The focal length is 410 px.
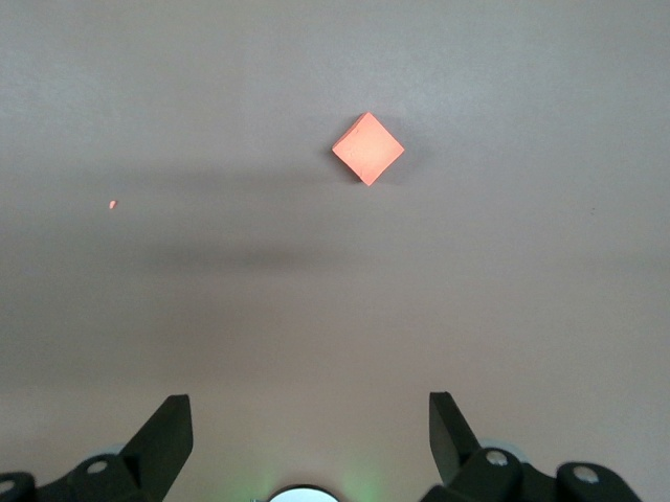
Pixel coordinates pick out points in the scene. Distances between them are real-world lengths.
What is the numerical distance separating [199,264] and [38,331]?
27.9 centimetres

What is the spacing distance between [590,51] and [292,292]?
1.595ft

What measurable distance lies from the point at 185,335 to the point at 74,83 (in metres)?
0.366

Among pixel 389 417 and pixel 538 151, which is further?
pixel 389 417

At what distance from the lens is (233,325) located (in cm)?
59.8

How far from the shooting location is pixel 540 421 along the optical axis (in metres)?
0.638

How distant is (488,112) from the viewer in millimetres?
506

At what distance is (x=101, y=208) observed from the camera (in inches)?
21.66

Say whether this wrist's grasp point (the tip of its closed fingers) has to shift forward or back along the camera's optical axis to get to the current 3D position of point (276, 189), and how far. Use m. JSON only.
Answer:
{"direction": "forward", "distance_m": 0.376}

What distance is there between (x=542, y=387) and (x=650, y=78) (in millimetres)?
445

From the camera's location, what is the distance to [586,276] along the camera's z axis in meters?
0.567

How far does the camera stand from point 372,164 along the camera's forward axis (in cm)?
47.0

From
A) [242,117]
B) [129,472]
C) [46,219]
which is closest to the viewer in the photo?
[129,472]

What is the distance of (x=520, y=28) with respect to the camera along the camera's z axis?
478 millimetres

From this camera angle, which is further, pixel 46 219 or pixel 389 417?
pixel 389 417

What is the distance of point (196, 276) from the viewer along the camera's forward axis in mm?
576

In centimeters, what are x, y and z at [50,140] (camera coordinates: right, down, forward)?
(-37.5, -14.7, 52.5)

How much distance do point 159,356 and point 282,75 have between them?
44.3 centimetres

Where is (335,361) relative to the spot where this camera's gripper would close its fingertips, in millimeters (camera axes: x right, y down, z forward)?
(8, 105, 448)

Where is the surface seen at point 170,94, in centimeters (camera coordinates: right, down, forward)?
(-21.1, -19.9, 50.6)

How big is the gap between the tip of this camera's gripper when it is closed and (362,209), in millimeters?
402

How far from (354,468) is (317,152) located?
513 millimetres

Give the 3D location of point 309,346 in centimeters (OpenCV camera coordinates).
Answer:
(-4.2, 14.1, 60.6)

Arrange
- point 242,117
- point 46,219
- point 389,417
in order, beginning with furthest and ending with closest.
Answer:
1. point 389,417
2. point 46,219
3. point 242,117

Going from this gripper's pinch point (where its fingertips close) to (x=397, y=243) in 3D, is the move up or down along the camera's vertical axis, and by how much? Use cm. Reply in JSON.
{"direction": "up", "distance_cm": 7.3}

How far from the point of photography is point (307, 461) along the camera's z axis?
66.8 centimetres
